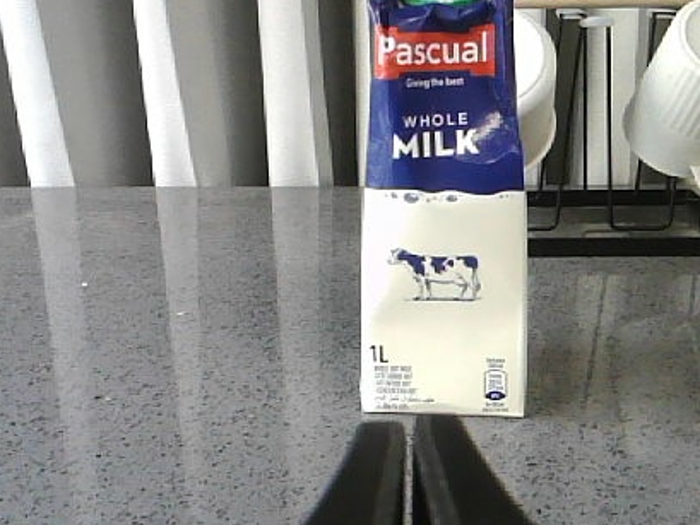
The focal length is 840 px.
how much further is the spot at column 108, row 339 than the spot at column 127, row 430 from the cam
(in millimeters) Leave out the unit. 95
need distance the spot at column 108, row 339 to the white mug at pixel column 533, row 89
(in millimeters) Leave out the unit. 287
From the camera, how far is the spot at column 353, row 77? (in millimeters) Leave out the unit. 761
